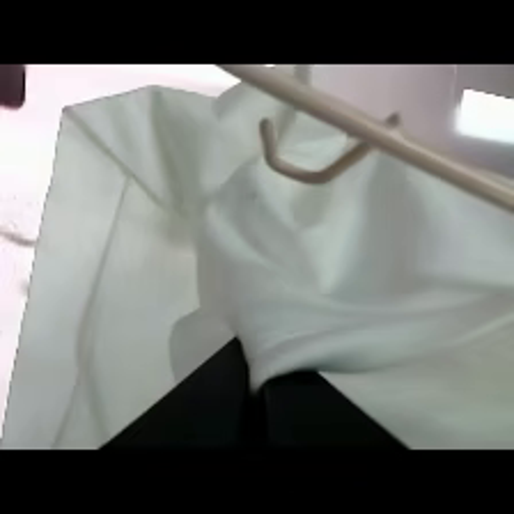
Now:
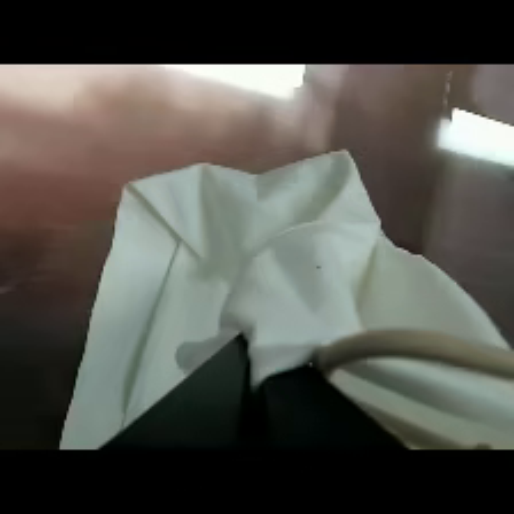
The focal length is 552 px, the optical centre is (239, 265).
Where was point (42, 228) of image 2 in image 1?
out of view
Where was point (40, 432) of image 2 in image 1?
out of view
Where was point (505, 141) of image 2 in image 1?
out of view
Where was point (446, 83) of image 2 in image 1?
out of view
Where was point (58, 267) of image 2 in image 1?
out of view
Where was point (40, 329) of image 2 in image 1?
out of view
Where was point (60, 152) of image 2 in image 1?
out of view
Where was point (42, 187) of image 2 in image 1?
out of view
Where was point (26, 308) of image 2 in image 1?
out of view
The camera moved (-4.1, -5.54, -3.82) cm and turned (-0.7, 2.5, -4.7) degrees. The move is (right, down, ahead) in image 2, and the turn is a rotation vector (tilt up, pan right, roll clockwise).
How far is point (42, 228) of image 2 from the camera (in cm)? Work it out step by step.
In image 1: out of view, so can't triangulate
Depth by eye ≈ 32.8 cm
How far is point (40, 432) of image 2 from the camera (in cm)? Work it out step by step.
In image 1: out of view, so can't triangulate
Depth by eye ≈ 34.1 cm
